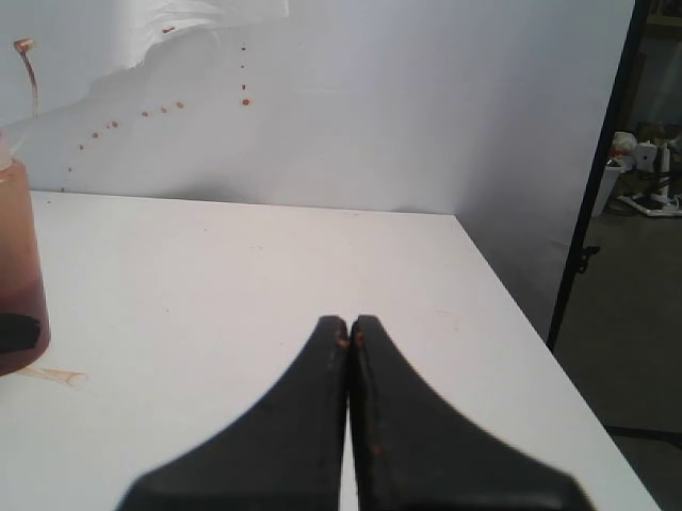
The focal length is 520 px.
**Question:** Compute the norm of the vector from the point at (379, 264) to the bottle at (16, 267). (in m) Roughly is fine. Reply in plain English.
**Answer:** 0.38 m or so.

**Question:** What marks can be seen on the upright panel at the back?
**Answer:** It has scattered reddish-brown spots and splatters.

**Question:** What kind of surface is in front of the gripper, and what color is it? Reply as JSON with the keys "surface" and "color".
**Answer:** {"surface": "flat tabletop", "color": "white"}

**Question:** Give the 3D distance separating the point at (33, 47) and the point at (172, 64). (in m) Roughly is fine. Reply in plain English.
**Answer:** Roughly 0.15 m.

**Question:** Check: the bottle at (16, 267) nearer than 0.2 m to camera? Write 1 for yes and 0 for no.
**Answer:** 0

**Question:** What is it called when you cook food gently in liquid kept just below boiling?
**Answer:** Simmering

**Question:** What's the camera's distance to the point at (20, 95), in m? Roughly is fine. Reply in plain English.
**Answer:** Estimated at 0.63 m.

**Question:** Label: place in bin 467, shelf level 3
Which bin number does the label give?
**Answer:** The label gives bin 467.

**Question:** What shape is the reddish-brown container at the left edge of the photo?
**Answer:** It is rounded and roughly cylindrical, narrowing towards the top.

